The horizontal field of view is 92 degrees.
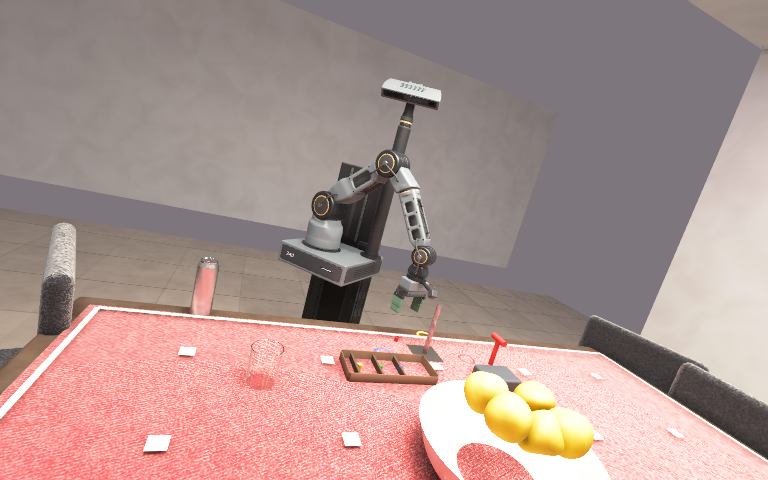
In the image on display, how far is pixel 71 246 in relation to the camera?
1.037 m

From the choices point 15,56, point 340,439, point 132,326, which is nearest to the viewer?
point 340,439

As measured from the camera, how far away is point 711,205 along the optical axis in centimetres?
323.8

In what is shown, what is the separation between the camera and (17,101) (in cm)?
449.8

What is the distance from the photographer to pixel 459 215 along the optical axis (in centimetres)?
682.3

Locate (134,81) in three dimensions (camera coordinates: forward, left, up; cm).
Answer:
(480.1, 322.9, 205.1)

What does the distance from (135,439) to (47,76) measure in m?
5.820

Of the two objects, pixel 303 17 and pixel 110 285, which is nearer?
pixel 110 285

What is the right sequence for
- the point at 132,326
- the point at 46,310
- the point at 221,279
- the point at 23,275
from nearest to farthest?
the point at 46,310 < the point at 132,326 < the point at 23,275 < the point at 221,279

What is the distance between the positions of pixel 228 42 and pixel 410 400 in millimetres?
5516

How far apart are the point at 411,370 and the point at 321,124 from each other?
511.5 centimetres

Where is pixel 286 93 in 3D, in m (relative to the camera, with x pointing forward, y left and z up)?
(5.390, 1.417, 2.129)

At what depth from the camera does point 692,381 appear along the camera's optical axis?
4.698ft

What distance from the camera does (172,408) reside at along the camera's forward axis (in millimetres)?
746

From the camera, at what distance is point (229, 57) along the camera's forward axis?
5.054 meters

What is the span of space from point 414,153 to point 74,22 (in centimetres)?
474.0

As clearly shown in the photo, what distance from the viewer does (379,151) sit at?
6043mm

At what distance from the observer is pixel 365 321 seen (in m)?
3.222

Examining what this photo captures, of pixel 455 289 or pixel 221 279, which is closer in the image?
pixel 221 279

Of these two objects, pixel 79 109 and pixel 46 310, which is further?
pixel 79 109

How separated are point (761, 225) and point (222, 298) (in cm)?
427.2

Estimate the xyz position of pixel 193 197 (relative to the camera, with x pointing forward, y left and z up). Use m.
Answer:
(5.374, 2.760, 0.616)

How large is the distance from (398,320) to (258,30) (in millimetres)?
4377
